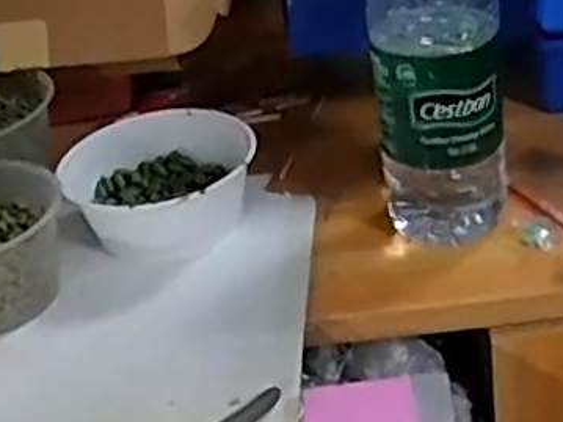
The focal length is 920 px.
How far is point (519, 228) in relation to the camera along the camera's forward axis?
2.494ft

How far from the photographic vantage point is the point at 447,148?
720 millimetres

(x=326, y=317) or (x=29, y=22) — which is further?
(x=29, y=22)

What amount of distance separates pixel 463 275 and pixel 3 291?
35.9cm

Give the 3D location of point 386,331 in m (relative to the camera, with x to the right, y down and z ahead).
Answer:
(0.084, 0.096, 0.735)

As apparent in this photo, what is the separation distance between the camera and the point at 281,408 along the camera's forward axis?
657 millimetres

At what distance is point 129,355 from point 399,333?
0.675 feet

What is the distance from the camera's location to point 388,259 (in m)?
0.781

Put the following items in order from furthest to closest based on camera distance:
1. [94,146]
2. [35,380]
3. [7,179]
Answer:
[94,146], [7,179], [35,380]

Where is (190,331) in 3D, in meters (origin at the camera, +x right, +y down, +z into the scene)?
(-0.068, 0.091, 0.718)

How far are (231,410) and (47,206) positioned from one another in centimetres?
26.1

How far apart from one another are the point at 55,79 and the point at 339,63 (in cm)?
29.5

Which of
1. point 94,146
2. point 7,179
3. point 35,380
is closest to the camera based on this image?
point 35,380

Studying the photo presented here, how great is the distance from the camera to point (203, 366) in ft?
2.273

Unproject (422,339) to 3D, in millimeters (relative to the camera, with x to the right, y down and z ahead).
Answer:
(116, 105, 756)

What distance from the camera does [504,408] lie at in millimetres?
762

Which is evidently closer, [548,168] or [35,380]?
[35,380]

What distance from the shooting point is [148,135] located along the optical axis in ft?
2.954

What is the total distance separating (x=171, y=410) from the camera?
2.213 feet

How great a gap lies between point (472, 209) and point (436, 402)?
208mm

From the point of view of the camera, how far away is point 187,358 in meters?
0.698

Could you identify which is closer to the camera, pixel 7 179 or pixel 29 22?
pixel 7 179

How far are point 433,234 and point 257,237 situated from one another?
0.155 meters
